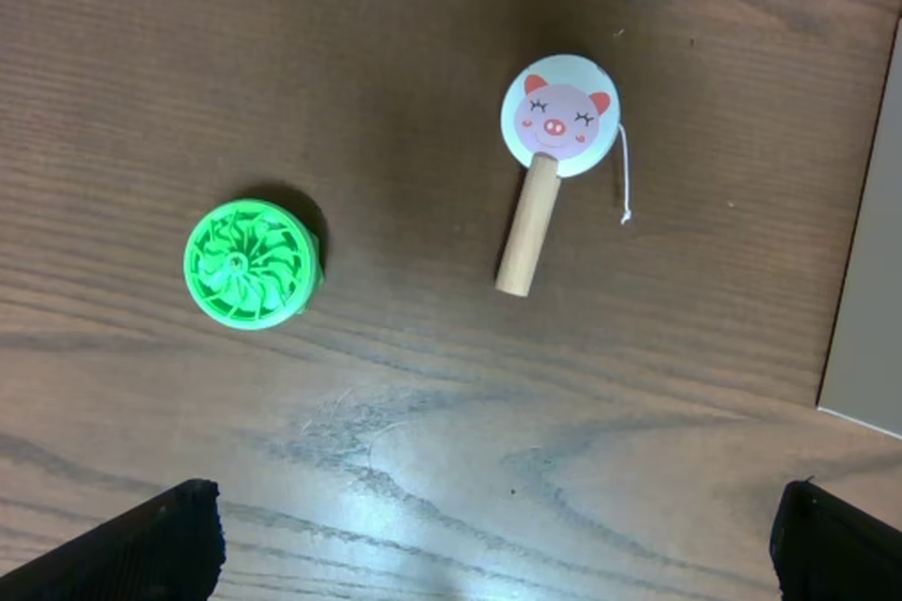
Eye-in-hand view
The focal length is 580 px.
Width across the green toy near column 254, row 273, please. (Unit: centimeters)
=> It measures about 5.3 cm.
